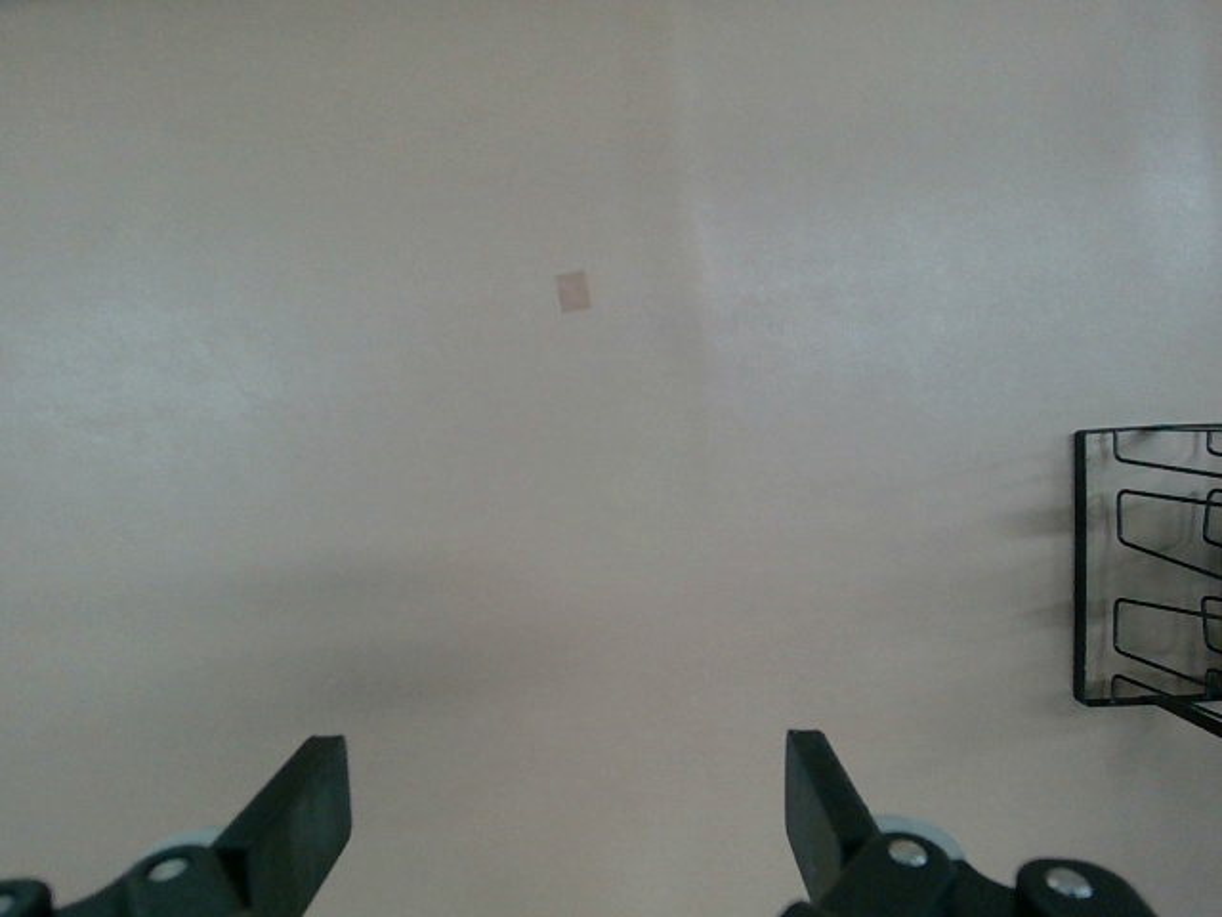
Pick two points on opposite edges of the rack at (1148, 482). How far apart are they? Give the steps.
True size ≈ 22.6 cm
Edge pixels: (1147, 426), (1147, 703)
Size in pixels = 703 - 426 = 277 px
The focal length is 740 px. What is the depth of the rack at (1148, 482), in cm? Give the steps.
Distance = focal length · true size / size in pixels = 740 · 22.6 / 277 = 60.4 cm
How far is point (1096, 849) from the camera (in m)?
0.615
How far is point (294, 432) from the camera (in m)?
0.583
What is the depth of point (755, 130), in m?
0.569
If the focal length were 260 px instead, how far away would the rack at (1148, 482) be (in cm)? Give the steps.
Distance = focal length · true size / size in pixels = 260 · 22.6 / 277 = 21.2 cm
